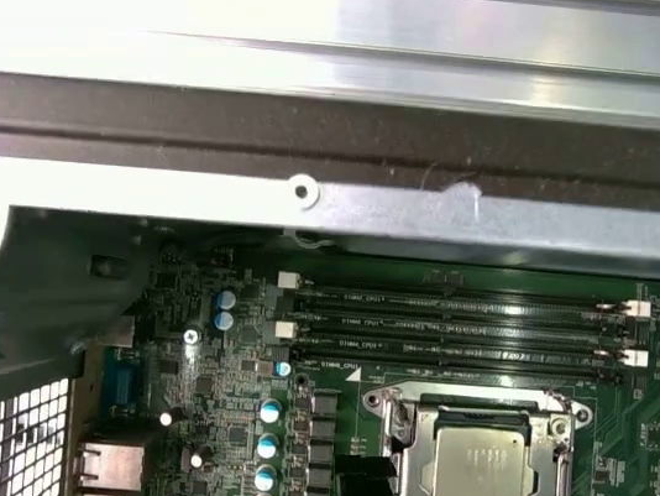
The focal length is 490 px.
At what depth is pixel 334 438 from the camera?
21.1cm

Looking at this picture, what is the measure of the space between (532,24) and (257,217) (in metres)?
0.234

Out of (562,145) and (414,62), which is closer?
(562,145)

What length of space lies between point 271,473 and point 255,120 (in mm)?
178

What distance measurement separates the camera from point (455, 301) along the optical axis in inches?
8.54

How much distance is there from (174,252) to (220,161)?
15.7cm

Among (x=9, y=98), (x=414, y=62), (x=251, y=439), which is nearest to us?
(x=9, y=98)

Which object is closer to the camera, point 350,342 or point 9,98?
point 9,98

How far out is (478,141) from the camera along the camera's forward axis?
0.228 ft

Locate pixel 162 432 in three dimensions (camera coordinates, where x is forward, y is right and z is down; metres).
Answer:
(0.206, -0.072, 0.080)

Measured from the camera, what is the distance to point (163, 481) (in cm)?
20.8

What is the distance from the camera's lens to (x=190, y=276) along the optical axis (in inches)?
8.51

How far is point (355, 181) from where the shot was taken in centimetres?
7.0

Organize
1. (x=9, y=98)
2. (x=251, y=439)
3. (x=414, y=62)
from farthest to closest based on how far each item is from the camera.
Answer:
(x=414, y=62)
(x=251, y=439)
(x=9, y=98)

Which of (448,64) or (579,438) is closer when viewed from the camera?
(579,438)

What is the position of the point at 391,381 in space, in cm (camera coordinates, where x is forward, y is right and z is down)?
(21.4, 2.7, 5.9)

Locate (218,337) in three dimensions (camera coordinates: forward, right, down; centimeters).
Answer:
(21.4, -5.0, 3.9)

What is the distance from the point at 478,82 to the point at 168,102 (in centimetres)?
20.9

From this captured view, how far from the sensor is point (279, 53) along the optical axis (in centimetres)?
24.2

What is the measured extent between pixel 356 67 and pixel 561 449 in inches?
7.87

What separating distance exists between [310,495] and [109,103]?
179 millimetres

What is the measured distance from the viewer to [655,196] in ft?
0.234

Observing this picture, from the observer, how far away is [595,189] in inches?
2.80
